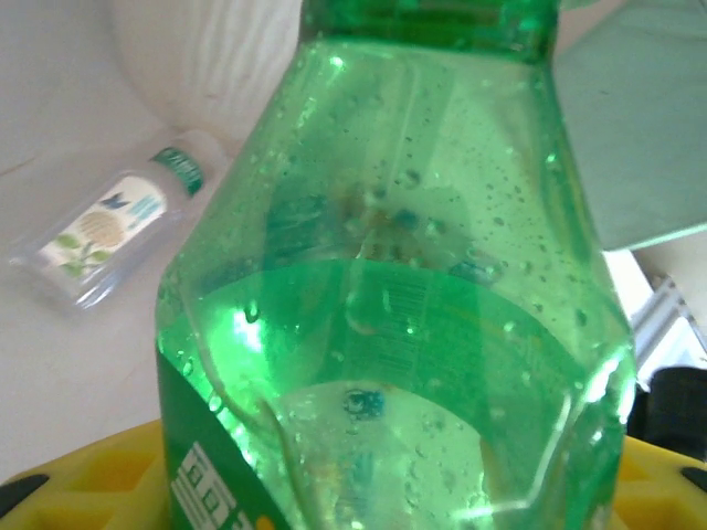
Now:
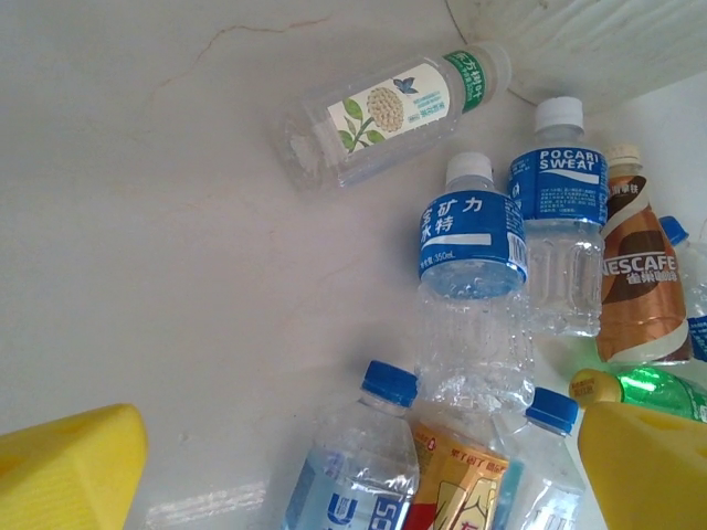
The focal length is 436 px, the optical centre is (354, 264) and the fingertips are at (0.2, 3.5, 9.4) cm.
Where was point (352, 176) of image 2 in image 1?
[95, 295]
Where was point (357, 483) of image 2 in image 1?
out of view
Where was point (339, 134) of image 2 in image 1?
[61, 268]
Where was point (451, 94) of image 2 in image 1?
[163, 191]
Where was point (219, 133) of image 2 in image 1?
out of view
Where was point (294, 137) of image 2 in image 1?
[34, 283]
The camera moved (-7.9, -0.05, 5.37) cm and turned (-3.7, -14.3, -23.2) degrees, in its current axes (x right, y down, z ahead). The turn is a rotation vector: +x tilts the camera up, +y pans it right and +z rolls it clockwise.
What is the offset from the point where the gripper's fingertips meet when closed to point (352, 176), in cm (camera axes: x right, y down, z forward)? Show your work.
In image 1: (95, 295)
Lens distortion: small
Corrected for the turn = (95, 295) rotated by (3.7, 14.3, 23.2) degrees = (235, 192)
Parallax in x = 235 - 352 = -117 px
Pixels from centre = 235 - 354 = -119 px
Depth = (focal length * move right - pixels from centre * move ahead) / parallax = (436 * (-7.9) - (-119) * 5.37) / (-117) = (-3444.4 - (-639.03)) / (-117) = -2805.37 / (-117) = 24.0 cm
Right of the camera = (x - centre x) * depth / focal length = (352 - 354) * 24.0 / 436 = -0.1 cm
Down from the camera = (y - centre y) * depth / focal length = (176 - 264) * 24.0 / 436 = -4.8 cm
Offset = (right, down, depth) - fingertips = (-0.1, -4.8, 24.0) - (0.2, 3.5, 9.4) = (-0.3, -8.3, 14.6) cm
Between the fingers? no
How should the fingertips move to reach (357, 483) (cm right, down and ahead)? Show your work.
In image 1: out of view, so can't triangulate
Depth ~ 22.1 cm
Right of the camera = (x - centre x) * depth / focal length = (357 - 354) * 22.1 / 436 = 0.2 cm
Down from the camera = (y - centre y) * depth / focal length = (483 - 264) * 22.1 / 436 = 11.1 cm
Offset = (right, down, depth) - fingertips = (0.2, 11.1, 22.1) - (0.2, 3.5, 9.4) = (0.0, 7.6, 12.7) cm
Between the fingers? no
